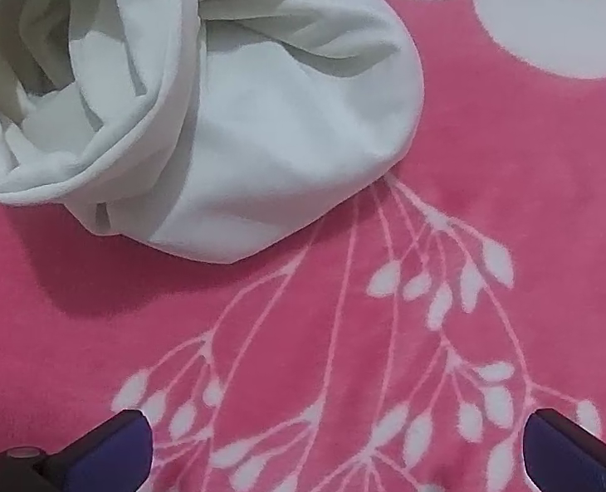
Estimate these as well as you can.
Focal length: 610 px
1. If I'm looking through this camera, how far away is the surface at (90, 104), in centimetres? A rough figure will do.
19 centimetres
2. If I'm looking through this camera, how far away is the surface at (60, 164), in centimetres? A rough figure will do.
16 centimetres
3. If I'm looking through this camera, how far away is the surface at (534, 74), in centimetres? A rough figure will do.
29 centimetres
